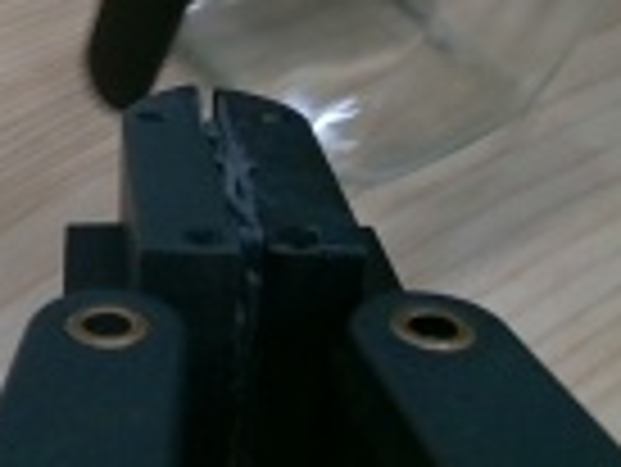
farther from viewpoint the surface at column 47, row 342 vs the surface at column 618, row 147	surface at column 618, row 147
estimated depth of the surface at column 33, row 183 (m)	0.171
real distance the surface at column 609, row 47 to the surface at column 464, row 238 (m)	0.083
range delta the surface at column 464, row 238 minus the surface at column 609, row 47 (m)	-0.056
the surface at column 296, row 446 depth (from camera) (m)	0.087
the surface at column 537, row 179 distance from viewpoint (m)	0.214
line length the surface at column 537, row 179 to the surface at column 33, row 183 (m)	0.104
